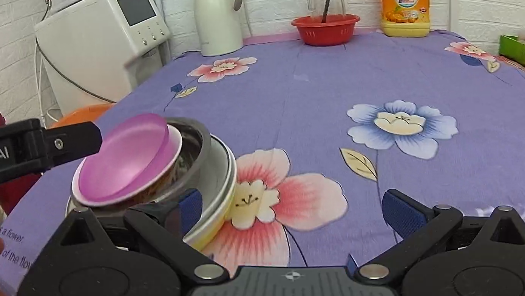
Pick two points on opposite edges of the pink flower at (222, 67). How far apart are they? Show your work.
Physical size ≈ 14.9 cm
Edge pixels: (195, 76), (256, 58)
Apparent size = √((256 - 195)² + (76 - 58)²) = 64 px
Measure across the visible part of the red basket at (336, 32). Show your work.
Physical size ≈ 14.1 cm
Edge pixels: (298, 31), (353, 29)
Apparent size = √((353 - 298)² + (31 - 29)²) = 55 px
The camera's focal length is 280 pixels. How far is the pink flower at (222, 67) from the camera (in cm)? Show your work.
Distance from the camera = focal length × physical size / apparent size = 280 × 14.9 / 64 = 65.2 cm
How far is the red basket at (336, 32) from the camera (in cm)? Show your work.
Distance from the camera = focal length × physical size / apparent size = 280 × 14.1 / 55 = 71.8 cm
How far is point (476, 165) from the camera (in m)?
0.244
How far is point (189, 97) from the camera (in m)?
0.496
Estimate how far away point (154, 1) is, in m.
0.800
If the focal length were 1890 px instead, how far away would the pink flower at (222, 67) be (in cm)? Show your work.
Distance from the camera = focal length × physical size / apparent size = 1890 × 14.9 / 64 = 440.0 cm
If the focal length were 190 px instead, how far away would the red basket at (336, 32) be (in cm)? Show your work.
Distance from the camera = focal length × physical size / apparent size = 190 × 14.1 / 55 = 48.7 cm
